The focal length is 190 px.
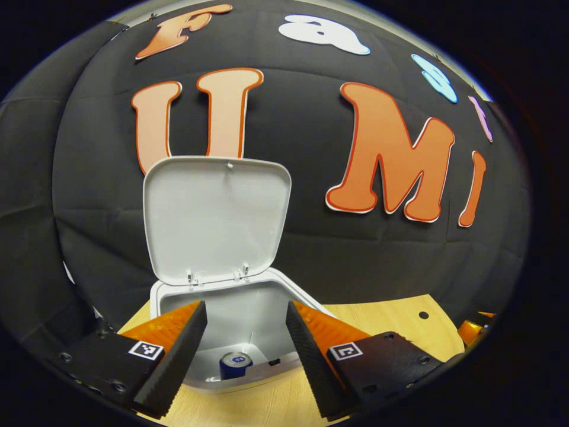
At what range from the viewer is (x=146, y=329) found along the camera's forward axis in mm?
71

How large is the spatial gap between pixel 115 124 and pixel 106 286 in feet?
2.33

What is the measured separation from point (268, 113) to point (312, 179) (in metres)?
0.18

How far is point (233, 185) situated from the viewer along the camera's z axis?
25.4 centimetres

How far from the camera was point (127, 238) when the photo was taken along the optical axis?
1.472 feet

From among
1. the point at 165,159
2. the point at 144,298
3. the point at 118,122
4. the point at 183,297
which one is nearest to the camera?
the point at 165,159

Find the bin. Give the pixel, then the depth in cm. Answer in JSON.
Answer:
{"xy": [246, 308], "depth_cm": 38.9}

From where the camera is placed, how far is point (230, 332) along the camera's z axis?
394mm

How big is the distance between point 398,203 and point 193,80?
1.918 feet

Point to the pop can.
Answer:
(235, 365)

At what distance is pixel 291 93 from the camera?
1.043ft

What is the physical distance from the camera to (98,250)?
16.54 inches

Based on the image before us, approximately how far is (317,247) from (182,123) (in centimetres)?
47.1

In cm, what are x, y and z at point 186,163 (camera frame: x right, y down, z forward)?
(-11.6, -7.1, 20.0)

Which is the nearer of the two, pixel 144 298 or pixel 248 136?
pixel 248 136

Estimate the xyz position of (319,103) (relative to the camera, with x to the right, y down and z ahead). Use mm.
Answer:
(86, -255, 328)

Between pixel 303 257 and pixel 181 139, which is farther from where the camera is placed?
pixel 303 257

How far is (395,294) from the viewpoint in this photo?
0.60 m

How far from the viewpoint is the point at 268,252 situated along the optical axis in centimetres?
35.6
